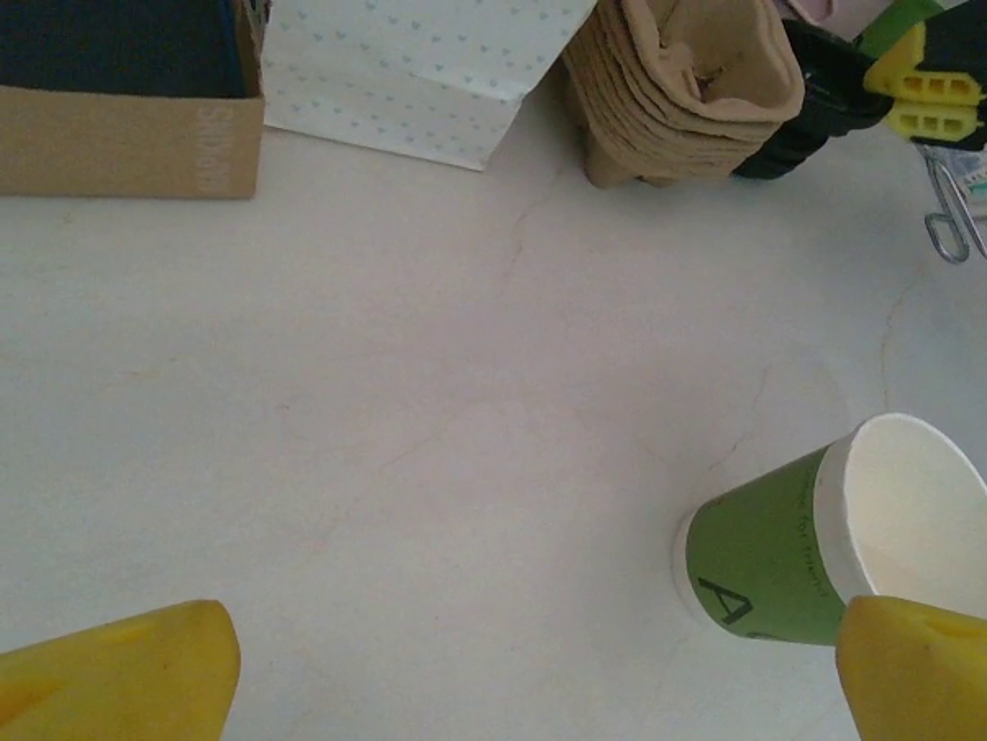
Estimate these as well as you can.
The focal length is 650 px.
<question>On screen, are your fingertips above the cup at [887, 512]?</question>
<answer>No.</answer>
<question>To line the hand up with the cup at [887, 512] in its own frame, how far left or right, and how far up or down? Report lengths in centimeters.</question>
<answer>14.3 cm right; 8.3 cm down.</answer>
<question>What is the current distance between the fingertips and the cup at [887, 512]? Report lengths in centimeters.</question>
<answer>Approximately 21.9 cm.</answer>
